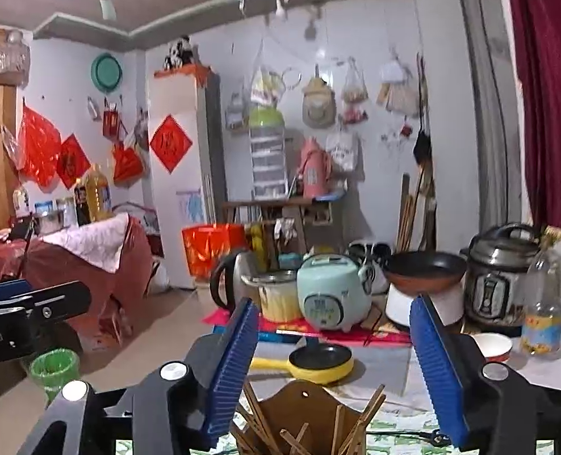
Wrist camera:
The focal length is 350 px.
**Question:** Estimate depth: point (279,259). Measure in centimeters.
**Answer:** I'd estimate 229.1 centimeters.

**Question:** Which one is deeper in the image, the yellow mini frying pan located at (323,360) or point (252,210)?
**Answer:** I think point (252,210).

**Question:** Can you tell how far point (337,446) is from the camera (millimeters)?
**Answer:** 363 millimeters, roughly.

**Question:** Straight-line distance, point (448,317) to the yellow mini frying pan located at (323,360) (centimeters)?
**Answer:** I'd say 36.5 centimeters.

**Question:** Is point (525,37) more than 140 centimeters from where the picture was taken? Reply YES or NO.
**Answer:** NO.

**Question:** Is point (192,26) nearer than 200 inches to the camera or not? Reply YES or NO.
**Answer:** YES.

